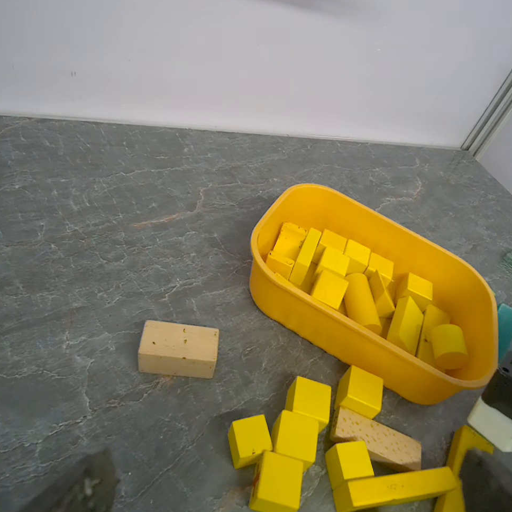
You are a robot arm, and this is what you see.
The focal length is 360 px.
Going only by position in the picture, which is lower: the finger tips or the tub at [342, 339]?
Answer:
the finger tips
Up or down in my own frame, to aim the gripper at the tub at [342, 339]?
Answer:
down
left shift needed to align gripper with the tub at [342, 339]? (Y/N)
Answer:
N
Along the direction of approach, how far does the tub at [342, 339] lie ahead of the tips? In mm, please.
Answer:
194 mm
